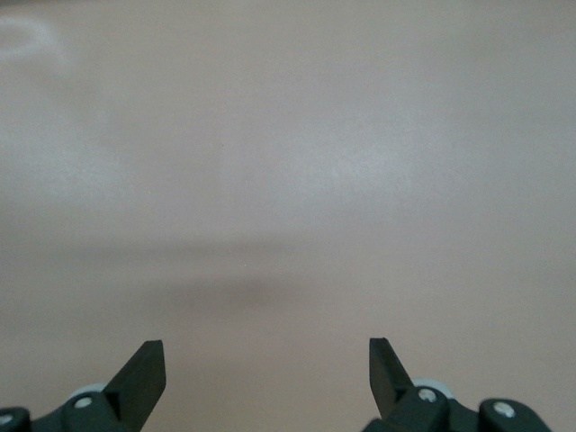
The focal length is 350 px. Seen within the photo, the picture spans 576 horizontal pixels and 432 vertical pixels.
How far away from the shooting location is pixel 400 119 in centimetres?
60.5

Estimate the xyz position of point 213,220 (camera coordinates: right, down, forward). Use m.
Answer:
(-0.137, 0.005, 0.624)

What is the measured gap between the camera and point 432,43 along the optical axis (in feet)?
1.955

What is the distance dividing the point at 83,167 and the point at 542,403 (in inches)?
36.66

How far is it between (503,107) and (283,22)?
409mm

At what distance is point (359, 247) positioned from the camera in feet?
2.024

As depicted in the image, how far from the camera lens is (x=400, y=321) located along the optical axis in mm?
622

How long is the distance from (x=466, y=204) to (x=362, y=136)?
8.64 inches

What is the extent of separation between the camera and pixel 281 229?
621 millimetres

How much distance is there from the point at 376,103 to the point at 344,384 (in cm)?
50.4

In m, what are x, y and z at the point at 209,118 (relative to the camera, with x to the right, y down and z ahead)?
(-0.144, -0.176, 0.616)

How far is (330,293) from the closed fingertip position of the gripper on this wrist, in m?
0.471

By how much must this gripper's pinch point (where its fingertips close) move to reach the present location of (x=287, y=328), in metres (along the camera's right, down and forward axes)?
(0.006, 0.141, 0.462)

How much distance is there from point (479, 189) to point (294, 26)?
1.409 ft

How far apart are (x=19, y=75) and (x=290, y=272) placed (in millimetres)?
601

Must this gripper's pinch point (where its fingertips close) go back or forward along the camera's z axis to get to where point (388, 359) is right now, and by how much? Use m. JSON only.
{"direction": "back", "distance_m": 0.037}

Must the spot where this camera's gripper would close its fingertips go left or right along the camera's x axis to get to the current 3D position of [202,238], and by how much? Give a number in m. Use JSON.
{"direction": "left", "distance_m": 0.148}

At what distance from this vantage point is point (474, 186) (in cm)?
60.8

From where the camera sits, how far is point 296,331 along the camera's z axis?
62.6cm

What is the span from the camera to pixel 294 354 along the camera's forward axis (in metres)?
0.627

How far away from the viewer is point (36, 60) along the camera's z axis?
2.027 feet

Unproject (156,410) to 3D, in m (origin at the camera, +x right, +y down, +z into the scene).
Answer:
(-0.245, 0.353, 0.630)
